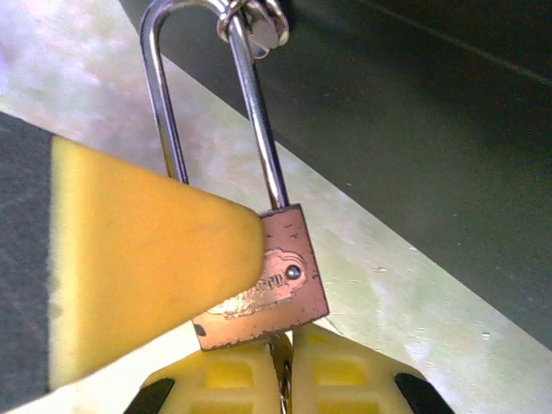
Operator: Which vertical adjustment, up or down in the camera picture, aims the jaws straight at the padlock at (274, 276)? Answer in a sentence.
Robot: To point straight at the padlock at (274, 276), the robot's hand shifts in its camera picture up.
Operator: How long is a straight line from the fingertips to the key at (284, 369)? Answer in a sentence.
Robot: Distance from the claw tips to the key at (284, 369) is estimated at 0.017 meters.
